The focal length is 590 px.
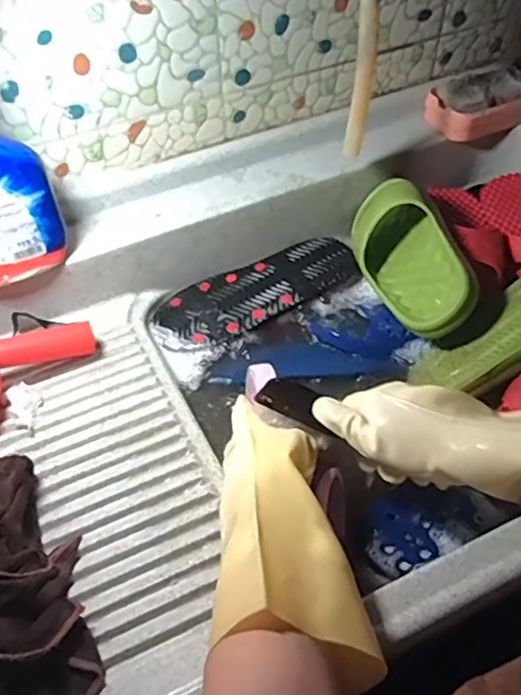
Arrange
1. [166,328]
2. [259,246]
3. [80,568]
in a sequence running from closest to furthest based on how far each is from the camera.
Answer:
[80,568] < [166,328] < [259,246]

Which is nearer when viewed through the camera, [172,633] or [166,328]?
[172,633]

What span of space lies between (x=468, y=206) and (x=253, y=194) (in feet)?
0.95

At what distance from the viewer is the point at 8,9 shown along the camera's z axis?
52.4 cm

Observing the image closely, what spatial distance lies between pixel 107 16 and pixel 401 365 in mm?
449

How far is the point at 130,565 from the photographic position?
0.44 metres

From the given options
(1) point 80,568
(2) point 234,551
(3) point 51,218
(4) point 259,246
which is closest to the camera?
(2) point 234,551

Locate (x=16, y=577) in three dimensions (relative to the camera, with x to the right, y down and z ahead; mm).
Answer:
(-170, 160, 394)

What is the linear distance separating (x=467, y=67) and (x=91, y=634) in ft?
2.66

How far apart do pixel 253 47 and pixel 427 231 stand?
279 mm

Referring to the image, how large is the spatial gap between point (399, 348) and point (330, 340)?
0.245 feet

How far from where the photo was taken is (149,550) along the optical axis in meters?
0.45

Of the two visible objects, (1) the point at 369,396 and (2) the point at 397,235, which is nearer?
(1) the point at 369,396

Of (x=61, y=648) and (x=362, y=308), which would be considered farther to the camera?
(x=362, y=308)

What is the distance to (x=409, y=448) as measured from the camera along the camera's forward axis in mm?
436

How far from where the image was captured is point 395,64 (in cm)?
75.5

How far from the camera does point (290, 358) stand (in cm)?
65.3

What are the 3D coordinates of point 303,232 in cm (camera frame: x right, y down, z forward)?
(5.5, -14.8, 76.6)

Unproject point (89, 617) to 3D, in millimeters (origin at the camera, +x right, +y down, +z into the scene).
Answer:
(-123, 194, 408)

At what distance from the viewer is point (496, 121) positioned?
74.8cm

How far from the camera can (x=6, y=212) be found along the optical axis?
555mm

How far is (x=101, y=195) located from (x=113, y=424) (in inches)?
10.93

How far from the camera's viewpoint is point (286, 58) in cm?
67.7
